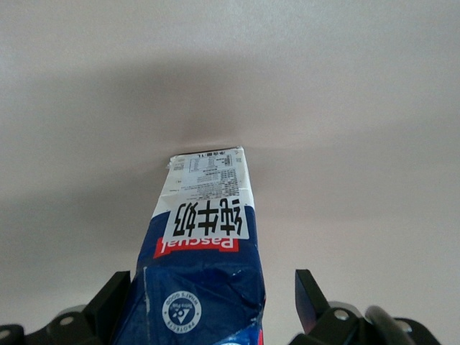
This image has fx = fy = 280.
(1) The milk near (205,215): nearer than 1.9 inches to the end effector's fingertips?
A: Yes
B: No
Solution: A
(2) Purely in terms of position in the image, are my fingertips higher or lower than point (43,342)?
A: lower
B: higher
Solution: B
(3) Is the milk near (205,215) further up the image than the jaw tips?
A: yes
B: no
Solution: A
